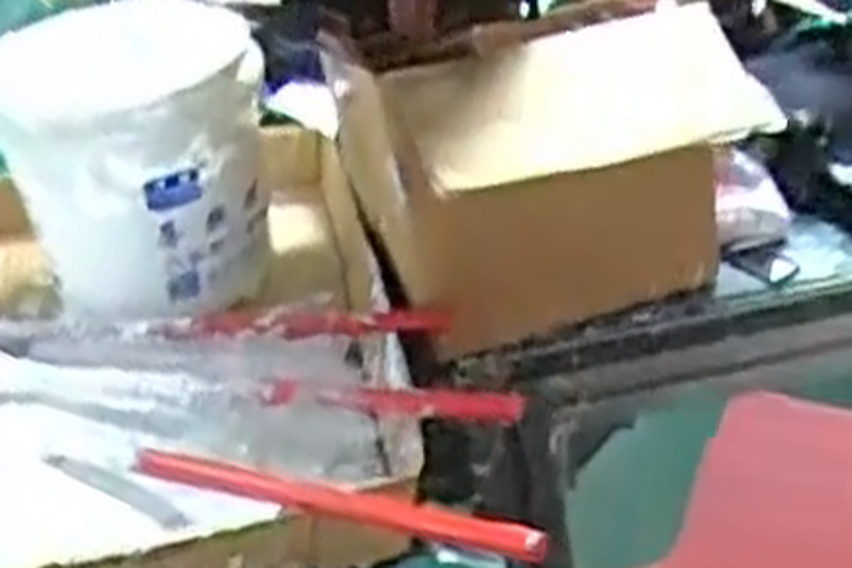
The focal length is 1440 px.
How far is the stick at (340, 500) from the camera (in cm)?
50.8
